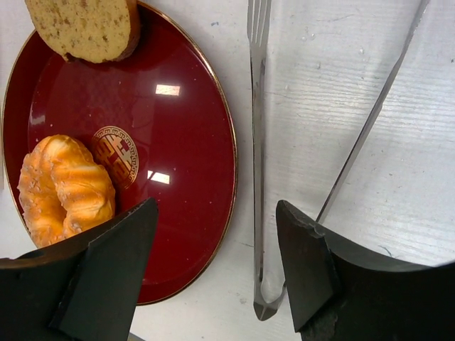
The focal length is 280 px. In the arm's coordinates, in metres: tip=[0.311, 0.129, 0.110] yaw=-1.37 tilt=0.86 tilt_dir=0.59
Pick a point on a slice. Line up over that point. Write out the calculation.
Slice: at (95, 31)
Where the gripper would land: (264, 183)
Error right in the image ≈ -0.139 m
Error up in the image ≈ 0.126 m
Image right, in the arm's axes = (cos(yaw), sin(yaw)) = (cos(-1.37), sin(-1.37)) = (0.199, -0.980)
Image up, in the arm's axes = (-sin(yaw), cos(yaw)) = (0.980, 0.199)
Move = error right × image right + error up × image up = -0.139 × (0.199, -0.980) + 0.126 × (0.980, 0.199) = (0.096, 0.161) m
New position = tip + move = (0.311, 0.129) + (0.096, 0.161) = (0.407, 0.290) m
Length of the move = √(0.096² + 0.161²) = 0.187 m
Lined up before moving (within 0.02 m)? 0.187 ≥ 0.02, so no
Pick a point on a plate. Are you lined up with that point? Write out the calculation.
Plate: at (151, 115)
Where the gripper would land: (264, 183)
Error right in the image ≈ -0.113 m
Error up in the image ≈ 0.059 m
Image right, in the arm's axes = (cos(yaw), sin(yaw)) = (cos(-1.37), sin(-1.37)) = (0.199, -0.980)
Image up, in the arm's axes = (-sin(yaw), cos(yaw)) = (0.980, 0.199)
Move = error right × image right + error up × image up = -0.113 × (0.199, -0.980) + 0.059 × (0.980, 0.199) = (0.035, 0.122) m
New position = tip + move = (0.311, 0.129) + (0.035, 0.122) = (0.346, 0.251) m
Length of the move = √(0.035² + 0.122²) = 0.127 m
Lined up (within 0.02 m)? 0.127 ≥ 0.02, so no
